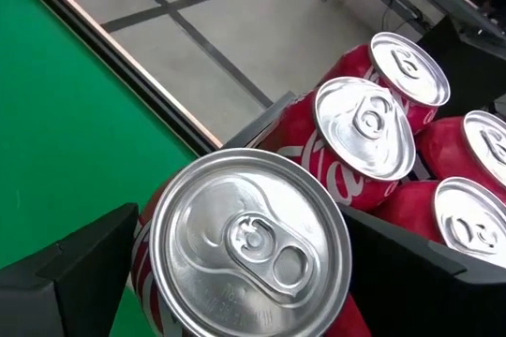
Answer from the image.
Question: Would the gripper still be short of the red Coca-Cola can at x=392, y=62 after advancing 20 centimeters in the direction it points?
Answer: no

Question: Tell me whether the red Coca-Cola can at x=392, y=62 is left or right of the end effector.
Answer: That's right.

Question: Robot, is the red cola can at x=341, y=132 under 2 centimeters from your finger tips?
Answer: no

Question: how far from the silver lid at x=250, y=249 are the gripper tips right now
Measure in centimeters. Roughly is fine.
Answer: Around 3 centimeters to the silver lid at x=250, y=249.

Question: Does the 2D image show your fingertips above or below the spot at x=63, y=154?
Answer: In the 2D image, the fingertips are below the spot at x=63, y=154.

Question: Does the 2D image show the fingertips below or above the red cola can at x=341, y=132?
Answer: In the 2D image, the fingertips are below the red cola can at x=341, y=132.

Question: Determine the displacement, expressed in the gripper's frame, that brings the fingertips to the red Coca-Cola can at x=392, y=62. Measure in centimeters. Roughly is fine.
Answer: Move 9 centimeters to the right, 5 centimeters up and 8 centimeters forward.

